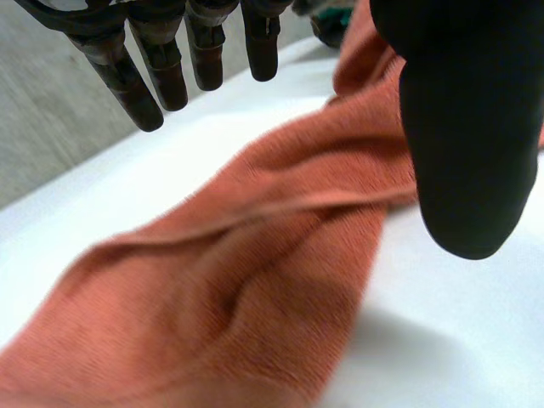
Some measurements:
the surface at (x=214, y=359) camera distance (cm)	14
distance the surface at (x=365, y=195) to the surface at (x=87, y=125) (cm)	55
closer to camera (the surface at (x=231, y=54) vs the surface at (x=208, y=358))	surface at (x=208, y=358)
